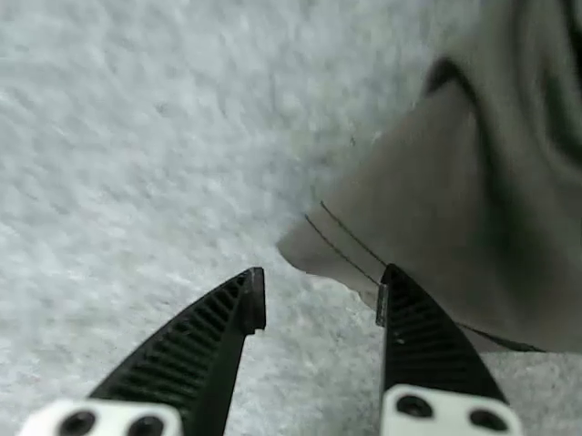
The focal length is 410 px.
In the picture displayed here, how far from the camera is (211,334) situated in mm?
99

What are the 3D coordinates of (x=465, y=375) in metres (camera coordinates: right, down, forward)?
(0.036, 0.032, 0.086)

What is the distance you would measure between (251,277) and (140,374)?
4.4 cm

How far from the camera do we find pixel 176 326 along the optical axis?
100 millimetres

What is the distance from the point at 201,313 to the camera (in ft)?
0.351

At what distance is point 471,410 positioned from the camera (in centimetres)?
7.6

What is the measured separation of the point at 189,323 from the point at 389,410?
0.167 ft

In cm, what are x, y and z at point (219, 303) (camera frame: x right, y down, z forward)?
(-1.9, 2.3, 11.2)

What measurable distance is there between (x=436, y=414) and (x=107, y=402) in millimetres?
59

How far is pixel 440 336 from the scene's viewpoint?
9.7 centimetres

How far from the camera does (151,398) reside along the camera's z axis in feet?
0.264

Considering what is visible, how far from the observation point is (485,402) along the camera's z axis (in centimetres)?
7.8

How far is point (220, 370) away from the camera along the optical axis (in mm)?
95

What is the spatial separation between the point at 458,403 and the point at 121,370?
2.62 inches

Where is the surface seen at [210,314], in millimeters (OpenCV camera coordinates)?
(-20, 25, 106)

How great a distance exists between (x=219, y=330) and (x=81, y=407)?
35 millimetres

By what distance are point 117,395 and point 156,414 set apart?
0.013 meters

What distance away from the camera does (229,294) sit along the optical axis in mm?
116
